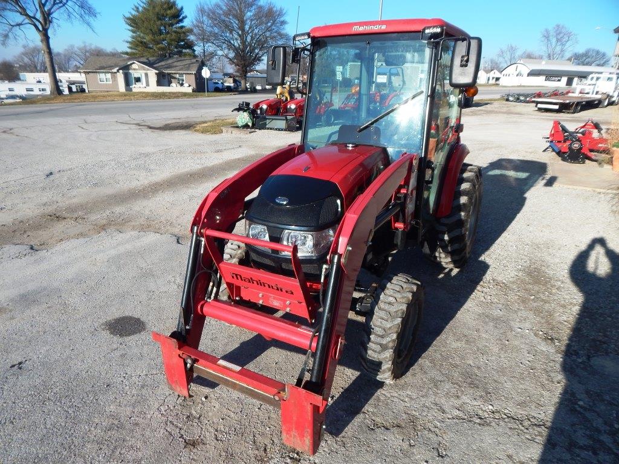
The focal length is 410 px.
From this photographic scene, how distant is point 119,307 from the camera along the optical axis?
4.07 m

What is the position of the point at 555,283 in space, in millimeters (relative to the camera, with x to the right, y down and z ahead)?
(2796, 588, 4695)

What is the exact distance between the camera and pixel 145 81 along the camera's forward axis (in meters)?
46.0

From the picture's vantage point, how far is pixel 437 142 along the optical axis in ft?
13.3

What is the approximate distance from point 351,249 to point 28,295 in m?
3.61

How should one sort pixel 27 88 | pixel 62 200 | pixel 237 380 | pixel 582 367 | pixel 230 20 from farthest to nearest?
pixel 27 88
pixel 230 20
pixel 62 200
pixel 582 367
pixel 237 380

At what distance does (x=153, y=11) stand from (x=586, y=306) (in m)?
52.8

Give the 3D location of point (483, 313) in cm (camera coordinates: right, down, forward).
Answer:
(172, 81, 408)

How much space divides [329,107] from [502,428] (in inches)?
118

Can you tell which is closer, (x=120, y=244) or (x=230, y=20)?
(x=120, y=244)

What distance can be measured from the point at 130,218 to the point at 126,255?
1485 mm

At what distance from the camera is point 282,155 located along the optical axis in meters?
3.87

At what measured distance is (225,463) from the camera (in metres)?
2.47

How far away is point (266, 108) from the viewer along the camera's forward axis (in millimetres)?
15711

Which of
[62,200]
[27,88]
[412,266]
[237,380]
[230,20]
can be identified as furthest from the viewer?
[27,88]

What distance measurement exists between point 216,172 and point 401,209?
6.53 meters

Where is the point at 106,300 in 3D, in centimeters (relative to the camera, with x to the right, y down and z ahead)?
(-206, 69, 418)

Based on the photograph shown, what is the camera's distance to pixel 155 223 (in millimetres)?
6297

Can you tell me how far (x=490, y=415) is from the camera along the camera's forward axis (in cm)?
287

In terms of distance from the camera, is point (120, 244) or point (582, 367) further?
point (120, 244)

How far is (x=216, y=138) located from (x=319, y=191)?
38.1 feet

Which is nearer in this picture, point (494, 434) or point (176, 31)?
point (494, 434)

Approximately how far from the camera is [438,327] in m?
3.83
